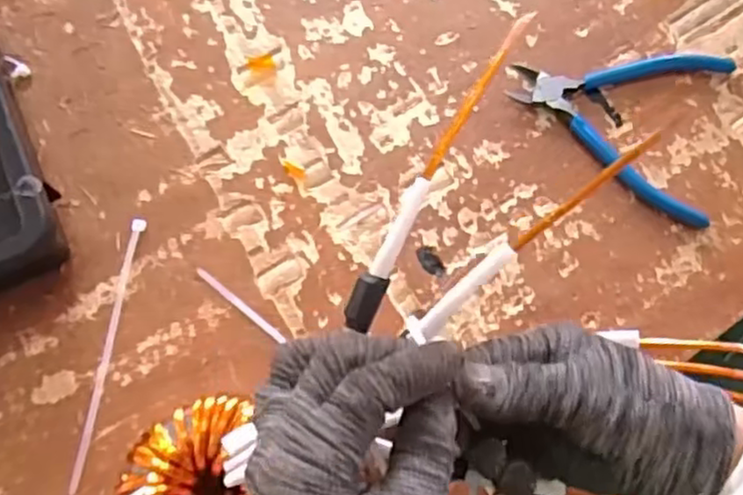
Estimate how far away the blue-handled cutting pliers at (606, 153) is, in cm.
44.1
